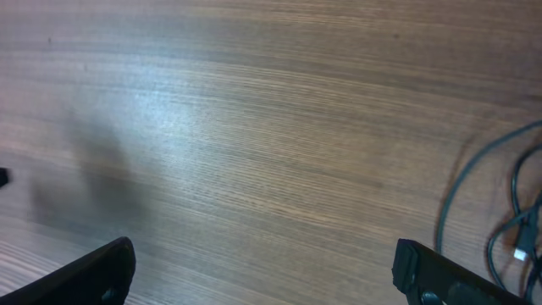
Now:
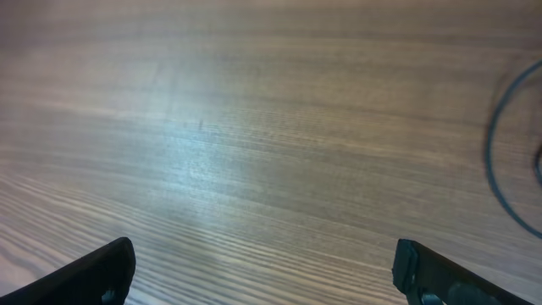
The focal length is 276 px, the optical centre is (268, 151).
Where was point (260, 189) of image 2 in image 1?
[193, 254]
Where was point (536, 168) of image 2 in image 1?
[488, 253]
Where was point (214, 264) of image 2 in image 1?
out of view
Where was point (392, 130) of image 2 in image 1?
[339, 197]
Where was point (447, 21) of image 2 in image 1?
[414, 59]
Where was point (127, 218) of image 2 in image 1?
hidden
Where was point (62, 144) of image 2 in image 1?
out of view
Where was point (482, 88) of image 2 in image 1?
[444, 152]
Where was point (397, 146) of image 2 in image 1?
[343, 216]
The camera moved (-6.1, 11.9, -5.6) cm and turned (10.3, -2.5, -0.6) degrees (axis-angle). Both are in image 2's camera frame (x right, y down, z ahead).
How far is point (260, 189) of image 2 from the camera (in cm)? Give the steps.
Match in image 1: (193, 254)
Lens distortion: small
With the camera's turn undone = (193, 254) rotated by (-10.3, 2.5, 0.6) degrees = (198, 313)
Parallax in y = 313 - 189 = 124 px
Pixels from centre = 313 - 151 = 162 px
Depth = (focal length * move down - pixels from centre * move ahead) / parallax = (276 * 11.9 - 162 * (-5.6)) / 124 = (3284.4 - (-907.2)) / 124 = 4191.6 / 124 = 33.8 cm
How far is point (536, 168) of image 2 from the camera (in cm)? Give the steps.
Match in image 1: (488, 253)
Lens distortion: small
With the camera's turn undone = (488, 253) rotated by (-10.3, 2.5, 0.6) degrees = (529, 322)
Parallax in y = 322 - 168 = 154 px
Pixels from centre = 322 - 151 = 171 px
Depth = (focal length * move down - pixels from centre * move ahead) / parallax = (276 * 11.9 - 171 * (-5.6)) / 154 = (3284.4 - (-957.6)) / 154 = 4242 / 154 = 27.5 cm
